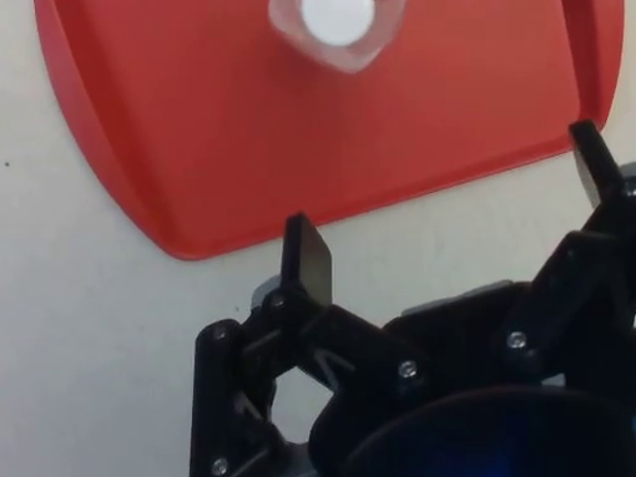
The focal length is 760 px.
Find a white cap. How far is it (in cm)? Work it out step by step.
Pixel: (337, 4)
Opposite edges: (302, 13), (374, 13)
Size in the image = 374 - 302 = 72 px
Actual size ≈ 3.1 cm
Depth = focal length × actual size / size in the image = 760 × 3.1 / 72 = 32.7 cm
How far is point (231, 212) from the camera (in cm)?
59.5
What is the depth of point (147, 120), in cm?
56.7
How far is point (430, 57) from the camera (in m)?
0.55
